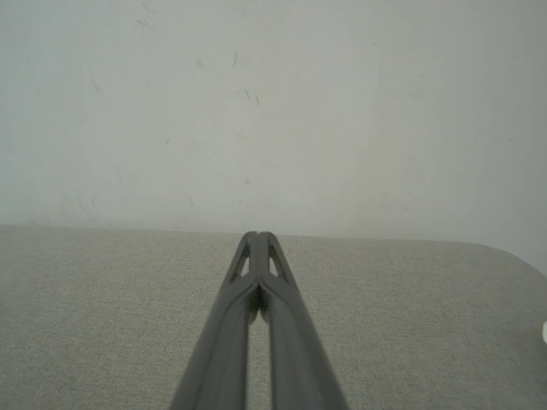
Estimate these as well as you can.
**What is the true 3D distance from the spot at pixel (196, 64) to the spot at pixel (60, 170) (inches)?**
15.2 inches.

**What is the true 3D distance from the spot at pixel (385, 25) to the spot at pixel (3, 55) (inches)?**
27.7 inches.

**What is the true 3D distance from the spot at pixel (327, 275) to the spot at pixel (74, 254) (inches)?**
14.3 inches.

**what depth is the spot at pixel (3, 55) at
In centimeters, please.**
52.2 centimeters.

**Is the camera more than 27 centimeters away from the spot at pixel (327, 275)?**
Yes.

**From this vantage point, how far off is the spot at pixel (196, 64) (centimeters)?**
51.7 centimeters.

